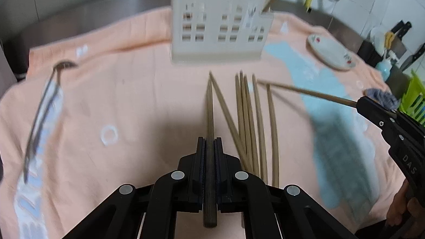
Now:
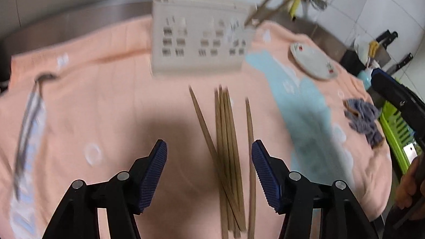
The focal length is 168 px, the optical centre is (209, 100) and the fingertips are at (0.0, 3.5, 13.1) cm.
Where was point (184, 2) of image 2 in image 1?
out of view
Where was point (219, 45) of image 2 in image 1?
[238, 31]
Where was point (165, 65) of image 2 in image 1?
[185, 51]
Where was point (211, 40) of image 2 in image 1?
[230, 27]
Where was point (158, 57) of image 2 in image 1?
[178, 42]
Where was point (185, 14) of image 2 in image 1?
out of view
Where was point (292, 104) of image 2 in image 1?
[313, 91]
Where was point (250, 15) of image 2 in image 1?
[267, 2]
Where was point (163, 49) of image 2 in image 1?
[182, 35]
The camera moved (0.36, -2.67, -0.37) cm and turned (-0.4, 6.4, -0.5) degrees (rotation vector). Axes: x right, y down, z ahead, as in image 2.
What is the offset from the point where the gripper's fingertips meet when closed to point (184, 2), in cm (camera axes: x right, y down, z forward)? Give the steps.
Match in image 1: out of view, so can't triangulate
Estimated depth ≈ 20.1 cm
Right of the camera ≈ -3.5 cm
Down from the camera ≈ -13.5 cm
From the fingertips = (right, down, depth) − fingertips = (-3.5, -13.5, 20.1) − (0.0, 3.5, 13.1) = (-3.5, -17.0, 7.0) cm
Between the fingers? no
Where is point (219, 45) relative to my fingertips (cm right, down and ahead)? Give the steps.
Match in image 1: (238, 31)
Lens distortion: too large to triangulate
Estimated depth ≈ 28.2 cm
Right of the camera ≈ 1.8 cm
Down from the camera ≈ -9.6 cm
From the fingertips = (right, down, depth) − fingertips = (1.8, -9.6, 28.2) − (0.0, 3.5, 13.1) = (1.8, -13.1, 15.1) cm
Between the fingers? no
